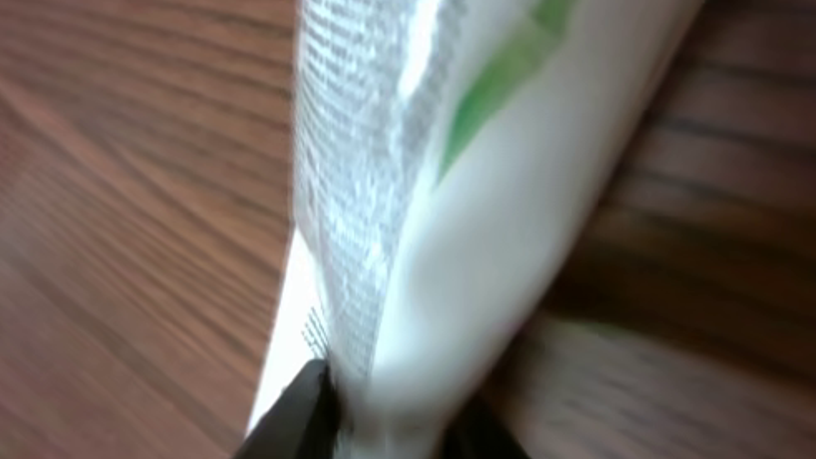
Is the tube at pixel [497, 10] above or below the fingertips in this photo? above
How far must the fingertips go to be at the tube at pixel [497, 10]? around 0.066 meters
